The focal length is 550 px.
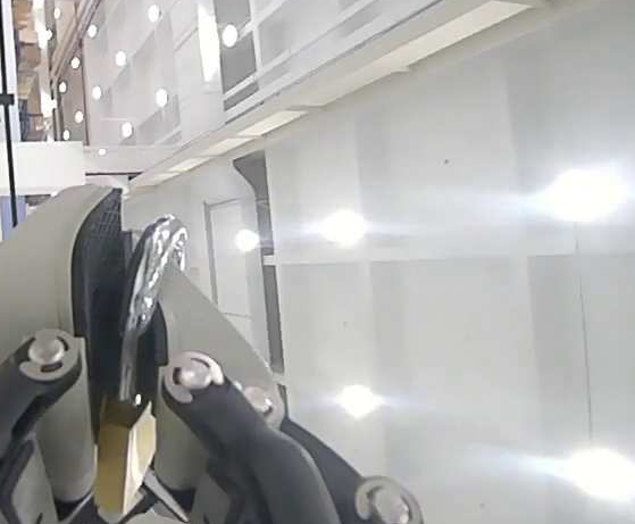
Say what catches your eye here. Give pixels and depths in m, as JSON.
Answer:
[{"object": "silver shackle", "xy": [157, 266], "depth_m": 0.119}]

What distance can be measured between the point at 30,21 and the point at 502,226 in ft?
17.340

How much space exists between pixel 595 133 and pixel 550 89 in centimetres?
47.6

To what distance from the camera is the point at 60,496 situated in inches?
3.51

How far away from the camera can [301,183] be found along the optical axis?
231.66 inches

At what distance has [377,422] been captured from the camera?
557.3cm

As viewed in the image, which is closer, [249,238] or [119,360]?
[119,360]

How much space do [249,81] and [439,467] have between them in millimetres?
4052

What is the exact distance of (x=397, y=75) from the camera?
539.3 centimetres

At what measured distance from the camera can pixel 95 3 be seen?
19.523 feet

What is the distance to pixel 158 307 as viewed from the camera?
0.112 metres

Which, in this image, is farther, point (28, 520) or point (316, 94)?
point (316, 94)

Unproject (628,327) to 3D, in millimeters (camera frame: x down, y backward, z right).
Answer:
(456, -4583, 2119)

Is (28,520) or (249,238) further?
(249,238)

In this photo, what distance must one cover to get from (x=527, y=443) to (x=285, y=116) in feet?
11.530

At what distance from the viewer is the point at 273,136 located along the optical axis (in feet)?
19.760

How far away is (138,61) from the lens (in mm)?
6199

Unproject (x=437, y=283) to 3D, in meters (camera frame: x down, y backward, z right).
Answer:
(0.181, -5.251, 0.995)
